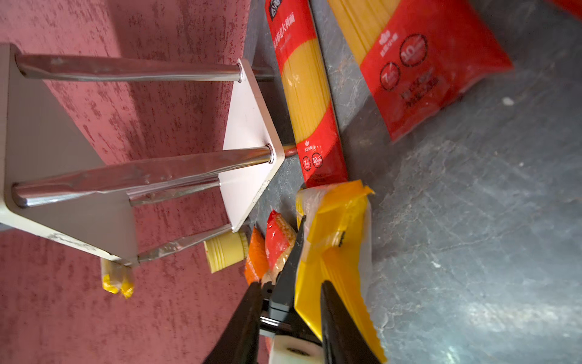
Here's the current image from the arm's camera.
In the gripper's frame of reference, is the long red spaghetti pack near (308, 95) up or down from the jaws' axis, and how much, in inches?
Move 2.2 in up.
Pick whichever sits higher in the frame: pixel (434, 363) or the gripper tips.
The gripper tips are higher in the frame.
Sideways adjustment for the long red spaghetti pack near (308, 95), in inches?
Around 1.2 in right.
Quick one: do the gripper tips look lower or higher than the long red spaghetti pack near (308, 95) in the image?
In the image, the gripper tips appear lower than the long red spaghetti pack near (308, 95).
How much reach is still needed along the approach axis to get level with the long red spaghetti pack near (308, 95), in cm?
The long red spaghetti pack near (308, 95): 23.3 cm.
